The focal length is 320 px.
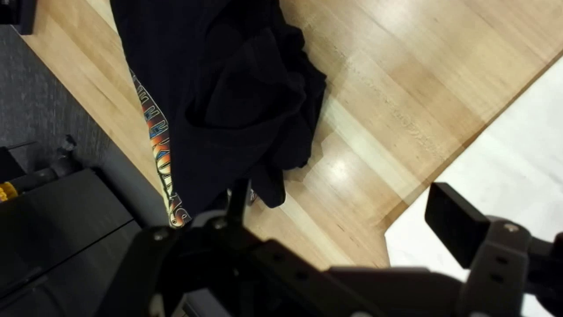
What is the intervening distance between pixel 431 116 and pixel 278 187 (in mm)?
167

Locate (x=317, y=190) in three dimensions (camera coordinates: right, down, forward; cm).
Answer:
(4.3, 3.9, 38.4)

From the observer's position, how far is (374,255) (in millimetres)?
377

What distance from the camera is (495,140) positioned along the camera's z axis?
276 millimetres

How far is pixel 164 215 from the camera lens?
211.9 centimetres

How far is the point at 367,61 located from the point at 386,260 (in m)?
0.224

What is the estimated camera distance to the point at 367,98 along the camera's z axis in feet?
1.036

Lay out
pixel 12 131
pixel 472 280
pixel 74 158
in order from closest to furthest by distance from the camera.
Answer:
pixel 472 280 < pixel 74 158 < pixel 12 131

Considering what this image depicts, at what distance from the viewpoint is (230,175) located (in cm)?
31.5

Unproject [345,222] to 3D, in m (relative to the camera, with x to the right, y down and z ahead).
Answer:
(0.075, 0.075, 0.381)

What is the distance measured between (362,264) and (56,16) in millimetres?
582

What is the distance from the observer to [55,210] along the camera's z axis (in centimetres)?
196.8

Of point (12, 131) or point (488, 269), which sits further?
point (12, 131)

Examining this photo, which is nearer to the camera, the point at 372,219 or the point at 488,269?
the point at 488,269

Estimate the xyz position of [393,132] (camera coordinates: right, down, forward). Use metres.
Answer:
(0.109, -0.025, 0.316)

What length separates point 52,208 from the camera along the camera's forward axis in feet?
6.449

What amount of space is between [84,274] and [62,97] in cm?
119.6

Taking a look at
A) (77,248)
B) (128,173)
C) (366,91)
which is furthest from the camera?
(128,173)

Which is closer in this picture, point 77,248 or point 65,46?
point 65,46

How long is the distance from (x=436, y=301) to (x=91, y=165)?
2.653m

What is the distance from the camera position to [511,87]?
10.14 inches

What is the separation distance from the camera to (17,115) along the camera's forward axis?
8.631ft

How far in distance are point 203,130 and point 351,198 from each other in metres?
0.179
